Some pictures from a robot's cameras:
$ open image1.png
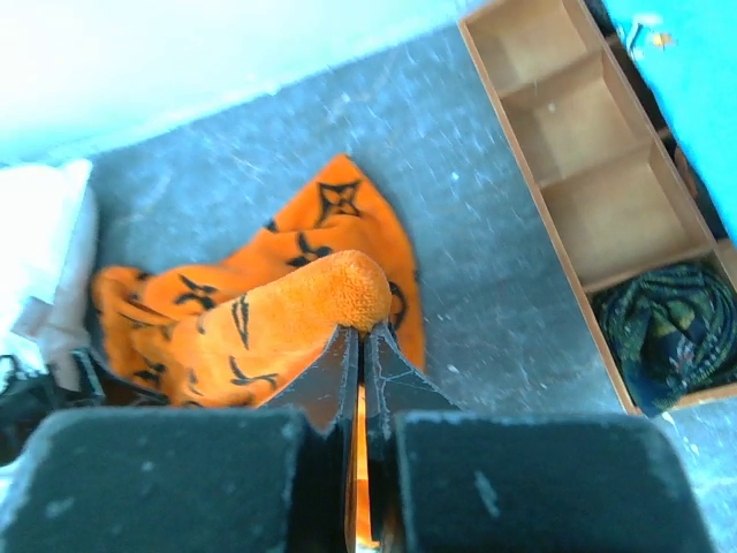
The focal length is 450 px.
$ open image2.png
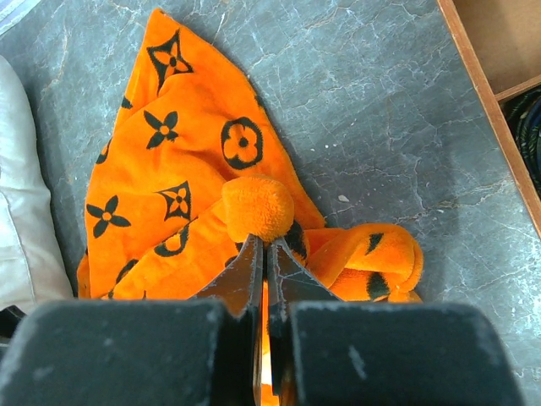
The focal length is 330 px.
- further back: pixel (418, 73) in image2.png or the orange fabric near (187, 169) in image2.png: the orange fabric near (187, 169) in image2.png
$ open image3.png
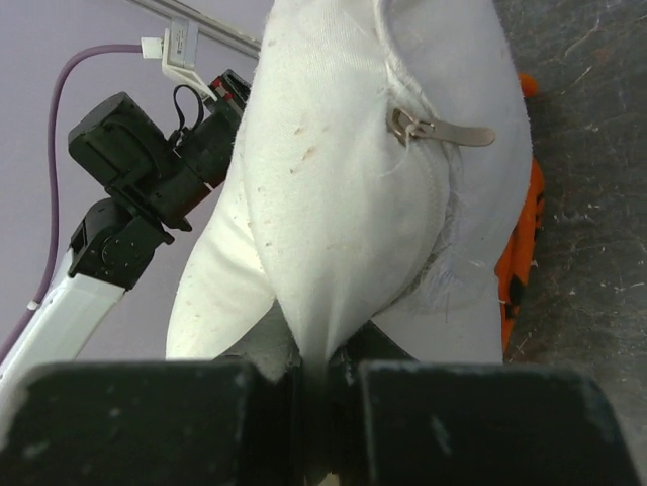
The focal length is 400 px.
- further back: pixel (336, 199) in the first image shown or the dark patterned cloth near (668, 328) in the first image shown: pixel (336, 199) in the first image shown
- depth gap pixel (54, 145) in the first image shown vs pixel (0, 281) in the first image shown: 17.0 centimetres
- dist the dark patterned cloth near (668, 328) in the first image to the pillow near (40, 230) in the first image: 64.8 centimetres
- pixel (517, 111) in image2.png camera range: 18.3 centimetres
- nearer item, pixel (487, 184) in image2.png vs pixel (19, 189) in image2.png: pixel (487, 184) in image2.png
